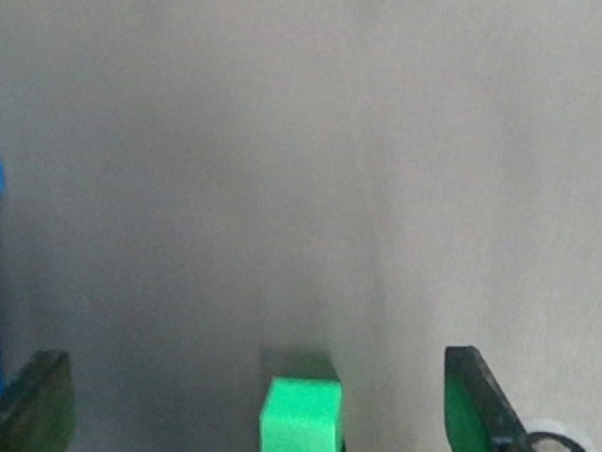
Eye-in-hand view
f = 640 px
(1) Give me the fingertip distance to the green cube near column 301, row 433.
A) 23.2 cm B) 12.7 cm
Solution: B
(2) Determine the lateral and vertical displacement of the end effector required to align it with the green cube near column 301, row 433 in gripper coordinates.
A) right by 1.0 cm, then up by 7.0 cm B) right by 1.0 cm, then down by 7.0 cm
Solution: B
